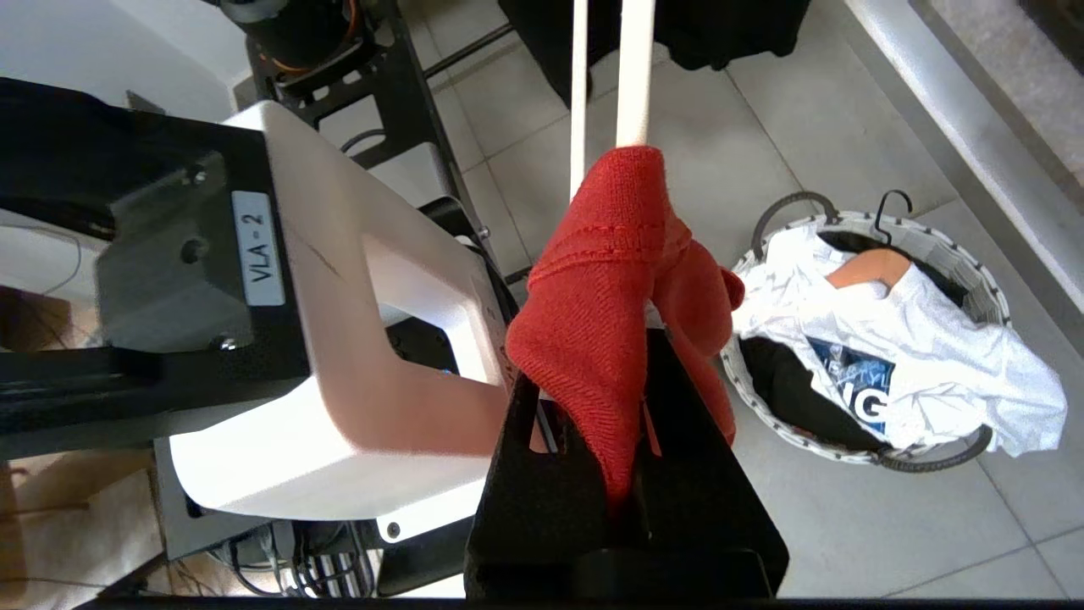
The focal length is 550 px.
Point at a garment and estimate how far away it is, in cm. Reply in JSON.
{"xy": [931, 374], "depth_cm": 69.0}
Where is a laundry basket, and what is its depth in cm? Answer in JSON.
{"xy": [920, 240], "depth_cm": 78.1}
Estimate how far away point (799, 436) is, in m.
0.77
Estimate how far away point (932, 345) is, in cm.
70.9
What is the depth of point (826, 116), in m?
1.17
